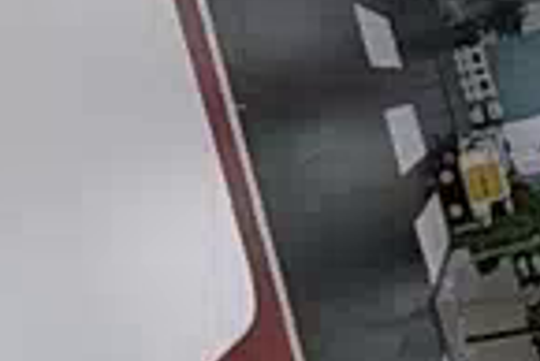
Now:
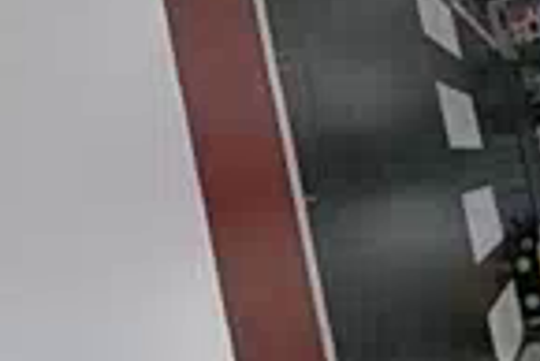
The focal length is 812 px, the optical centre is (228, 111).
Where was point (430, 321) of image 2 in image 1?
[360, 225]
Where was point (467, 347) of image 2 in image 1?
[397, 254]
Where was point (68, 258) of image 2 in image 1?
out of view
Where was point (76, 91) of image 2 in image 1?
out of view
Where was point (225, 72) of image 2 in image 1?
out of view
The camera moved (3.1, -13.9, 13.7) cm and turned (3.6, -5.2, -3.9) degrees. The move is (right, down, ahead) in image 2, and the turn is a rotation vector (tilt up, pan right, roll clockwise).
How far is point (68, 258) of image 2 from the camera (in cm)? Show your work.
Same point in image 1: out of view, so can't triangulate
Estimated depth: about 38.8 cm
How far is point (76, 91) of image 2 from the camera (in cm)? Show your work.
Same point in image 1: out of view, so can't triangulate
Estimated depth: about 42.7 cm
